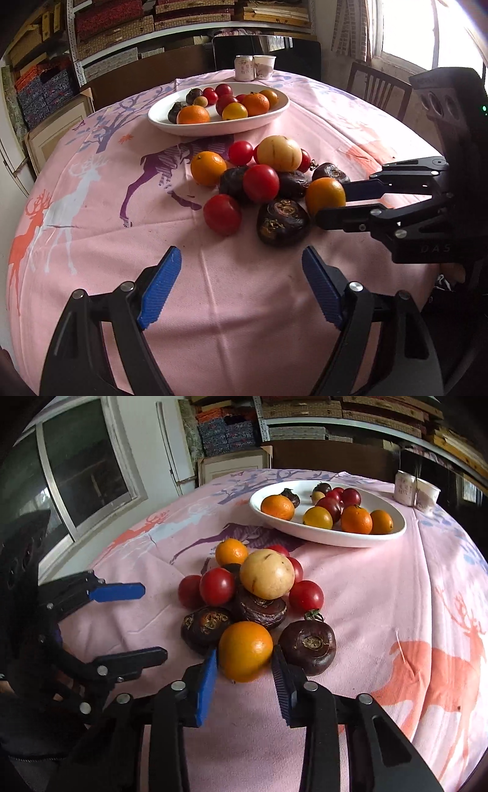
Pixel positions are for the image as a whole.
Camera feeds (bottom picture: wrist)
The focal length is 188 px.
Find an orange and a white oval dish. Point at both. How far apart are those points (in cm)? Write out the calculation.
Orange: pixel (245, 651), depth ~ 10.8 cm
White oval dish: pixel (328, 538), depth ~ 18.1 cm
Offset in the image plane ~ 13.3 cm
Depth offset = 18.1 - 10.8 = 7.3 cm
Distance = sqrt(offset in the image plane**2 + depth offset**2) = sqrt(13.3**2 + 7.3**2) = 15.2 cm
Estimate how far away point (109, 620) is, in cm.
18.7
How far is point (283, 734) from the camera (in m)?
0.092
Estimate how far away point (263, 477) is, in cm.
52.0
